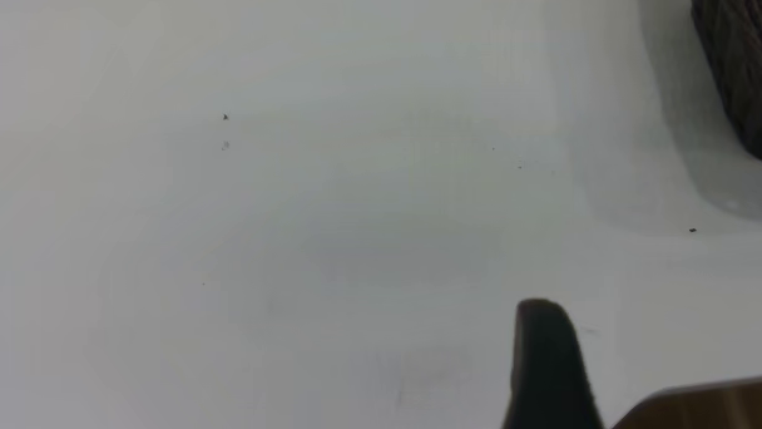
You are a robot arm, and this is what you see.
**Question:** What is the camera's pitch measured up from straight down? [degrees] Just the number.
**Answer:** 25

